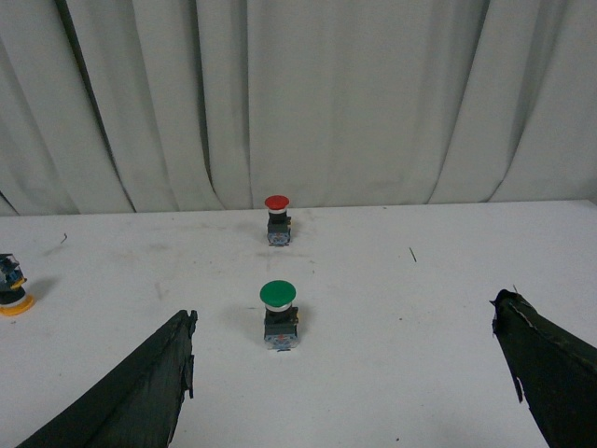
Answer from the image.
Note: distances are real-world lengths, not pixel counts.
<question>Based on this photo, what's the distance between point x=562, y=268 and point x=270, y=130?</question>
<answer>around 49.2 cm</answer>
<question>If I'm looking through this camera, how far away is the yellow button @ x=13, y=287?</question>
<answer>around 46.3 cm</answer>
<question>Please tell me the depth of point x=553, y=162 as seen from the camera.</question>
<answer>around 65.5 cm</answer>
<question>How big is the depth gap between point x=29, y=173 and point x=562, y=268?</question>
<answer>around 13.2 cm</answer>
